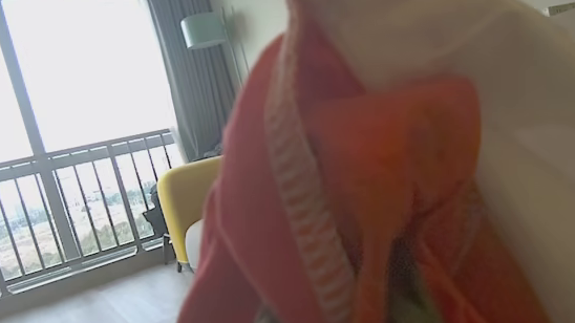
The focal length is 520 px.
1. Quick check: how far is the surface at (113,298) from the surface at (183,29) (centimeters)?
175.9 cm.
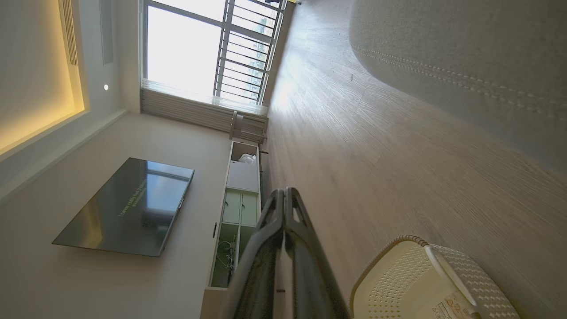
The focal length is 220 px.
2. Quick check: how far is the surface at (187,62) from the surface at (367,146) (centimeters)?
346.7 cm.
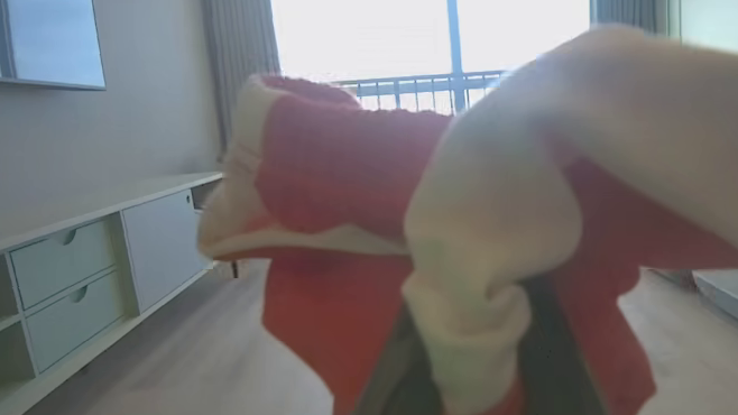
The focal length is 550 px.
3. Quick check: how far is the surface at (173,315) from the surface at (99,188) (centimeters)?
54.0 cm.
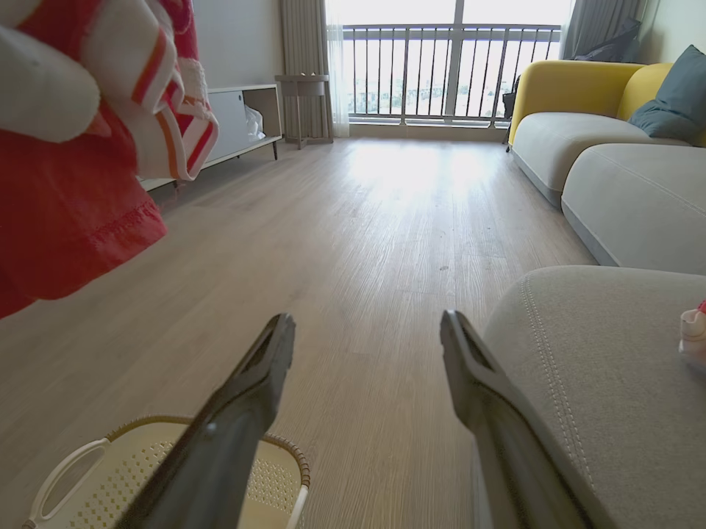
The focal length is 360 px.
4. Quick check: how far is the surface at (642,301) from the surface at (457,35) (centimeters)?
352.7 cm.
